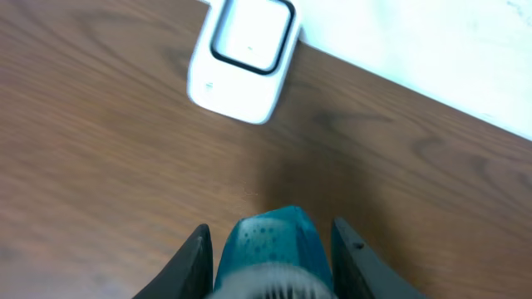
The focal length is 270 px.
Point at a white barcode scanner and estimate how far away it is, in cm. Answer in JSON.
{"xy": [250, 30], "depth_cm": 25.7}
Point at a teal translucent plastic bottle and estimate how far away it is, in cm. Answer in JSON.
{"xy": [274, 237], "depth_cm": 7.8}
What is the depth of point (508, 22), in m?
0.267
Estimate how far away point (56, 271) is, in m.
0.221
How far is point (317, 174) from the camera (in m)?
0.305
